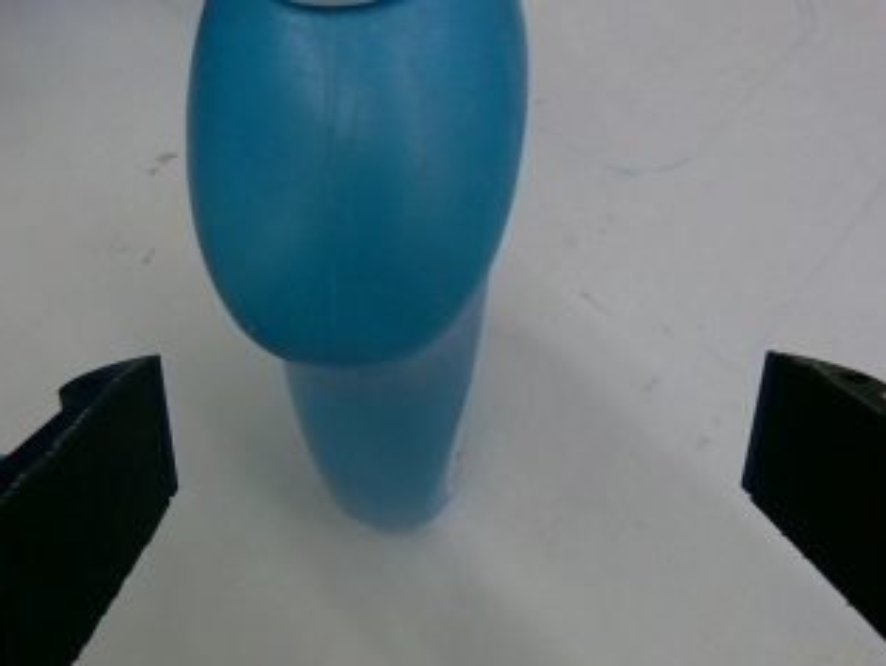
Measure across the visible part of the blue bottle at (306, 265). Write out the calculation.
Real size ≈ 4.1 cm
Endpoints: (207, 265), (489, 265)
Size in the image = 489 − 207 = 282 px
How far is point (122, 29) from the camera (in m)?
0.351
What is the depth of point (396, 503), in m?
0.179
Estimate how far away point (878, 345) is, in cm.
23.7
